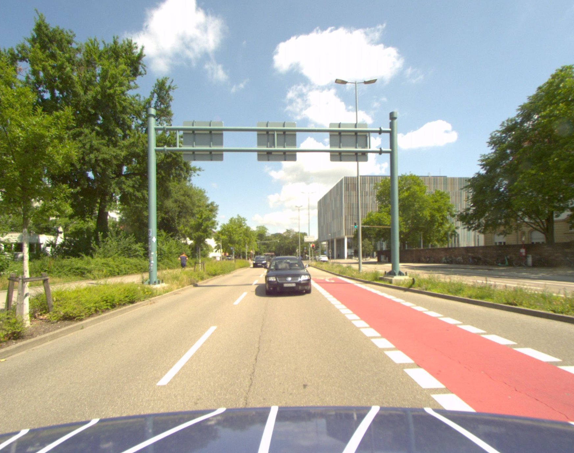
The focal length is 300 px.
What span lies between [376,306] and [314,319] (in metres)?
2.40

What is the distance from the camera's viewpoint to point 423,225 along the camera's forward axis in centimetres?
4988

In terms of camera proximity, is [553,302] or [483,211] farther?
[483,211]

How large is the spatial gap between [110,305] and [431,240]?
54.8 m

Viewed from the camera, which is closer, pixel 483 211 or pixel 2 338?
pixel 2 338

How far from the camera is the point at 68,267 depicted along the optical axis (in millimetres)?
16687

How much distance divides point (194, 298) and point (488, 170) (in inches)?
1281

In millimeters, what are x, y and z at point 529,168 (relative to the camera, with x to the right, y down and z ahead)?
(19709, -4572, 25911)

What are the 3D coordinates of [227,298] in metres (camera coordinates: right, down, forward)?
(-2.40, 2.85, 11.46)

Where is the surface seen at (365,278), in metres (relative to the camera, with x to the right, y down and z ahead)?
(4.01, 2.74, 15.35)

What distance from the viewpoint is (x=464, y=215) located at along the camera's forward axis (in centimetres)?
3397

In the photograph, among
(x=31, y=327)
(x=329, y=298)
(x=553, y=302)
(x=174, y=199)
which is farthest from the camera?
(x=174, y=199)

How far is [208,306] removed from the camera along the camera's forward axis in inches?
383

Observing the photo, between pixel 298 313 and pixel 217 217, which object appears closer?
pixel 298 313

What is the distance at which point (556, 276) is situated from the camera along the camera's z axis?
2123cm

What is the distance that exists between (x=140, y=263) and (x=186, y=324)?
1767cm

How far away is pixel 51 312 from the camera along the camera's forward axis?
6.30m

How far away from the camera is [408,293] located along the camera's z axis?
35.4 ft

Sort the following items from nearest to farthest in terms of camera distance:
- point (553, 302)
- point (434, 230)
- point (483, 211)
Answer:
point (553, 302), point (483, 211), point (434, 230)

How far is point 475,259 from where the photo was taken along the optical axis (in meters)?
35.5

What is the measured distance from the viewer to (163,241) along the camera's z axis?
93.4 feet

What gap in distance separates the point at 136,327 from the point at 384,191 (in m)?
57.3

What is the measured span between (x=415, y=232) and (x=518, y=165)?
34.6m
